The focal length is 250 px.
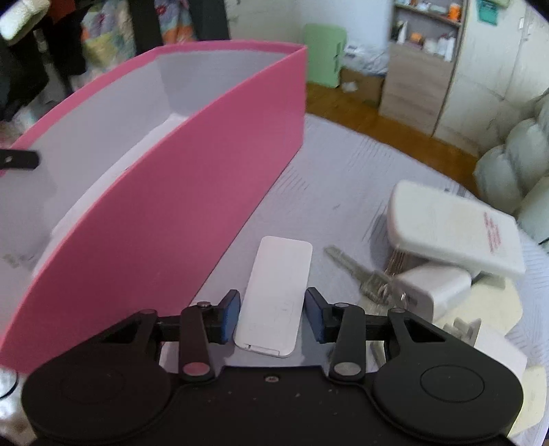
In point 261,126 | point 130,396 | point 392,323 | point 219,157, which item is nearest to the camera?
point 130,396

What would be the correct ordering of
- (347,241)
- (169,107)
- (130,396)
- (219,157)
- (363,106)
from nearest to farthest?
(130,396) < (219,157) < (347,241) < (169,107) < (363,106)

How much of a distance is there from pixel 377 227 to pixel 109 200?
203 mm

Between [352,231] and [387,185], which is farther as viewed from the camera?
[387,185]

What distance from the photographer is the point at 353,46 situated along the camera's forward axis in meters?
1.47

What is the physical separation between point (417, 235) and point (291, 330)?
0.10 m

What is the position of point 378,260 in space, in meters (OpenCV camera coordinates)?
(0.089, 0.017, 0.195)

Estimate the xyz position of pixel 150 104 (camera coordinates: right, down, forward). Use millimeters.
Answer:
(-163, -183, 286)

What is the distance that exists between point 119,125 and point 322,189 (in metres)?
0.26

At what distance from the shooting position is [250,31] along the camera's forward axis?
1328 mm

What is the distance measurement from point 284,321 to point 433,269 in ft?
0.35

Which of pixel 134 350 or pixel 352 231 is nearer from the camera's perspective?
pixel 134 350

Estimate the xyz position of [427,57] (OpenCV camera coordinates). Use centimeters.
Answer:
(102.7, -119.2, 111.9)

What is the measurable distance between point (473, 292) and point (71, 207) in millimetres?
414

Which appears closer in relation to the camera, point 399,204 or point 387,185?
point 399,204

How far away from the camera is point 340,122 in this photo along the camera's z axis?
158.8cm

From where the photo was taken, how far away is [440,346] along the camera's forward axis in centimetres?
5.9

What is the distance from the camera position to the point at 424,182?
0.794ft

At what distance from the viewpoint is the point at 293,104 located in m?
0.21

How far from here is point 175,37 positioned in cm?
70.1

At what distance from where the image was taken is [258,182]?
212 millimetres

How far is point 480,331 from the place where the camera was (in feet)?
0.36

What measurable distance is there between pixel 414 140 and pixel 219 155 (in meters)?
1.79
